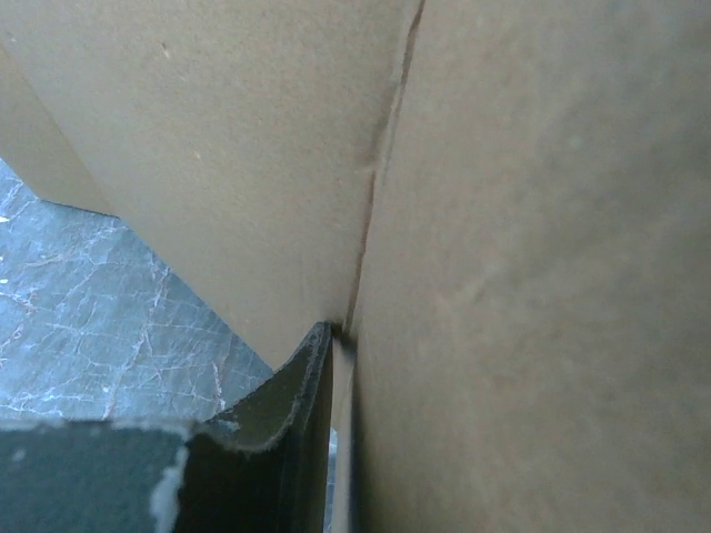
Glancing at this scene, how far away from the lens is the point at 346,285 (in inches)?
5.34

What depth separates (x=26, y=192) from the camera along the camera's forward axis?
0.298 meters

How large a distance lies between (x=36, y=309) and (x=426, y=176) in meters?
0.268

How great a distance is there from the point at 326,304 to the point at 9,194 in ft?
0.846

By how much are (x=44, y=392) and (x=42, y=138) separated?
13.0 centimetres

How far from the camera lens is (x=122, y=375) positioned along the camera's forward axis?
255 millimetres

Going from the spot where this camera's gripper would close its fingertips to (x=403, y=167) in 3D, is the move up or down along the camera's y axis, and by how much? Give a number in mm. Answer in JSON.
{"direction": "up", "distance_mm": 38}

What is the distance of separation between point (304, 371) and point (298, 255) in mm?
52

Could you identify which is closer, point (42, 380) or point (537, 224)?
point (537, 224)

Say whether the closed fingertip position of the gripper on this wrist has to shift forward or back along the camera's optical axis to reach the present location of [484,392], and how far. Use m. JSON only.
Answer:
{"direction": "back", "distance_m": 0.093}

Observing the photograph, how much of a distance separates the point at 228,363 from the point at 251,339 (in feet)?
0.115

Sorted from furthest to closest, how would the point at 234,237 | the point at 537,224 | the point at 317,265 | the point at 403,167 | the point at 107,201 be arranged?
the point at 107,201, the point at 234,237, the point at 317,265, the point at 403,167, the point at 537,224

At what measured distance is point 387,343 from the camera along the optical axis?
9.5cm

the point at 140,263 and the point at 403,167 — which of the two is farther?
the point at 140,263

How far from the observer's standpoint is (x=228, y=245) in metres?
0.175

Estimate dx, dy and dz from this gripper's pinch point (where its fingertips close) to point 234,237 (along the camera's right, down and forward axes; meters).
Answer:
(-0.040, -0.029, 0.016)

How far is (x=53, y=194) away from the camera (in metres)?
0.287

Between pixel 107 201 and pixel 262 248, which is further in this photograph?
pixel 107 201

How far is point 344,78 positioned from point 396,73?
11 millimetres

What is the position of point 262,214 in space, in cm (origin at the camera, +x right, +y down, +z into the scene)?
(-2.7, -1.5, 14.1)

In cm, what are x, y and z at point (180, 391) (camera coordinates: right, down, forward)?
(-9.3, 6.7, 25.5)

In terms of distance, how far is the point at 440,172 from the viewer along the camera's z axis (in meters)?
0.076

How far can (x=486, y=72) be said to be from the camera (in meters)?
0.064

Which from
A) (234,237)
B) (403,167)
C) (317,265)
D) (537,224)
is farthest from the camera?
(234,237)

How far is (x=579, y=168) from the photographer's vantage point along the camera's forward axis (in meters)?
0.049

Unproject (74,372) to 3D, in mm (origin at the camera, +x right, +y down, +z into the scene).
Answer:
(-149, 56, 253)

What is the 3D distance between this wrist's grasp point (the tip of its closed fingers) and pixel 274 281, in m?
0.034
